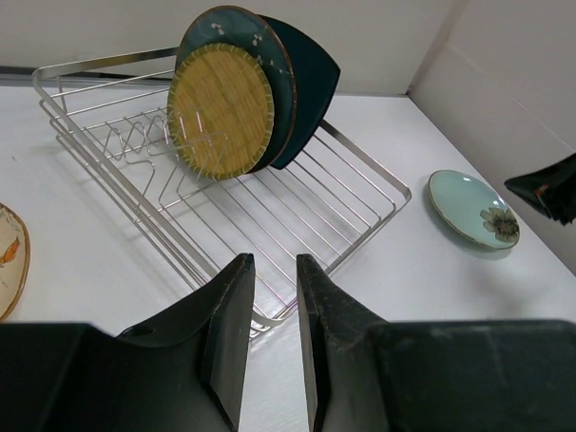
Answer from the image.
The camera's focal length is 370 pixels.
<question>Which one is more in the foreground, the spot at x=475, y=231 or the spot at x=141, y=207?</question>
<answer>the spot at x=141, y=207</answer>
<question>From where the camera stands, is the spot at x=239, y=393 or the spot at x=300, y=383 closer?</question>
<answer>the spot at x=239, y=393</answer>
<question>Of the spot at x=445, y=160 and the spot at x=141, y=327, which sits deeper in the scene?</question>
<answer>the spot at x=445, y=160</answer>
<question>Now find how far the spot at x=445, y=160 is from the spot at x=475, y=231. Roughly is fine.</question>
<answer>about 20 cm</answer>
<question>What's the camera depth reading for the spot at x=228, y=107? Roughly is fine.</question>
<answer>about 49 cm</answer>
